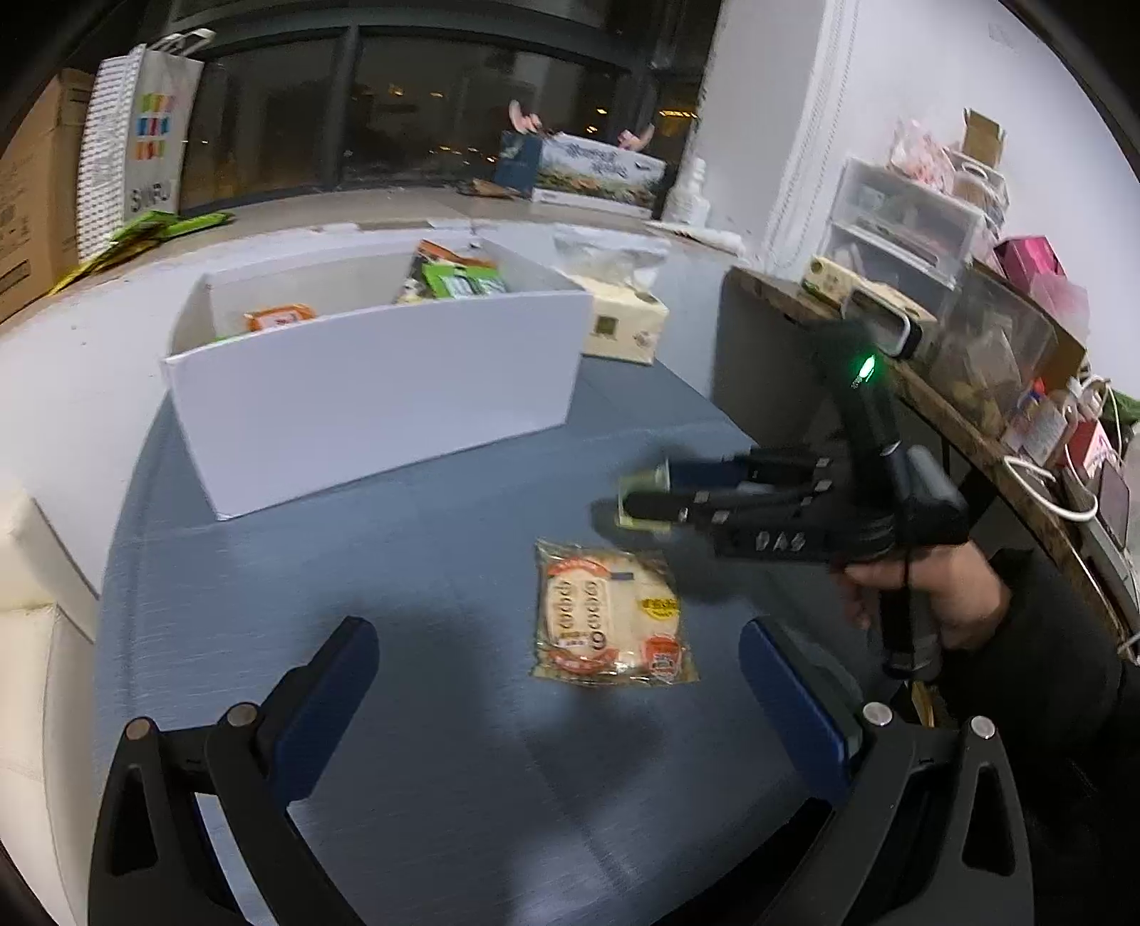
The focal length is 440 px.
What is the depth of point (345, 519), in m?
0.251
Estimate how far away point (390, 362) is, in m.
0.235
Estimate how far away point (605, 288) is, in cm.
44.8
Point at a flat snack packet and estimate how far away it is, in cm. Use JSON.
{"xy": [612, 612], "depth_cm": 22.2}
